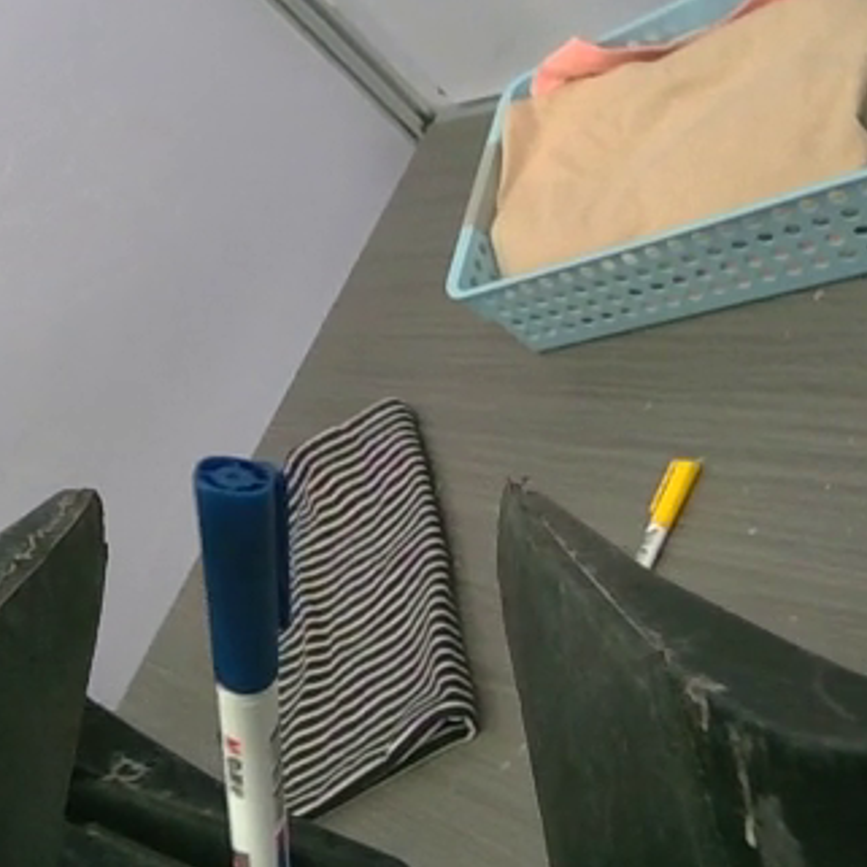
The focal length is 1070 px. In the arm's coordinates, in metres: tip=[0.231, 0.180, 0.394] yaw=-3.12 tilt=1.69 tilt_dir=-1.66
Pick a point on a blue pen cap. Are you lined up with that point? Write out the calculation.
Blue pen cap: at (241, 498)
Spot straight below the gripper: (291, 504)
Error right in the picture ≈ -0.006 m
Error up in the picture ≈ 0.002 m
Picture right, in the arm's axes = (cos(yaw), sin(yaw)) = (cos(-3.12), sin(-3.12)) = (-1.000, -0.022)
Picture up, in the arm's axes = (-sin(yaw), cos(yaw)) = (0.022, -1.000)
Move = error right × picture right + error up × picture up = -0.006 × (-1.000, -0.022) + 0.002 × (0.022, -1.000) = (0.006, -0.002) m
Goal = tip + move = (0.231, 0.180) + (0.006, -0.002) = (0.237, 0.178) m
Distance to move = √(0.006² + (-0.002)²) = 0.006 m
Lined up (within 0.02 m)? 0.006 < 0.02, so yes
